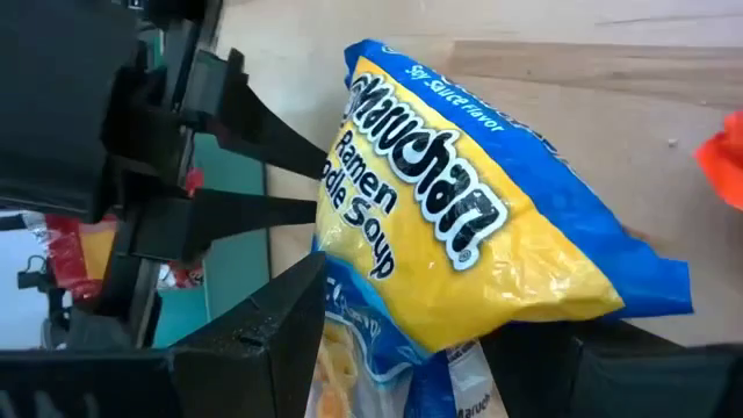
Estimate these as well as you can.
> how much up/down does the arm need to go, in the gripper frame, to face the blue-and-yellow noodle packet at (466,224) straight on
up 26 mm
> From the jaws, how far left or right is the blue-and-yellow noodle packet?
right 9 mm
